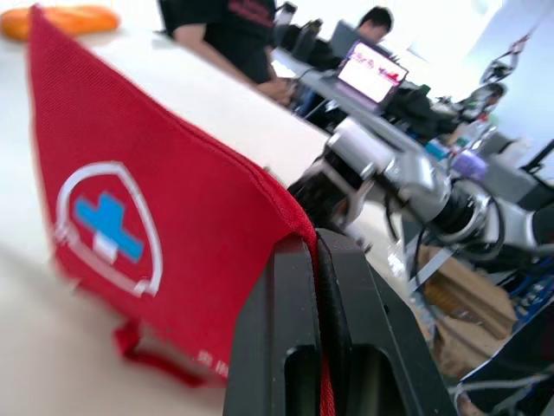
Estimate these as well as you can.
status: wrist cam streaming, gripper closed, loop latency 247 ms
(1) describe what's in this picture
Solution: A black gripper holds a red fabric item with a blue cross on it above a pale table, with a robot arm, a laptop and people in the background.
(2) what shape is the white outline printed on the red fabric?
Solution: It's a shield-like outline with rounded corners.
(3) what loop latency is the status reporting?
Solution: The loop latency is 247 ms.
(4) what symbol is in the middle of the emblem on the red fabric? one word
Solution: Cross
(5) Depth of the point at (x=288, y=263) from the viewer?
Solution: 7.4 cm.
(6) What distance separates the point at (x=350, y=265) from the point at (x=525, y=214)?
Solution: 43.2 cm.
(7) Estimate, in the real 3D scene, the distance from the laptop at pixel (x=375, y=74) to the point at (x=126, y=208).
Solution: 160.5 cm.
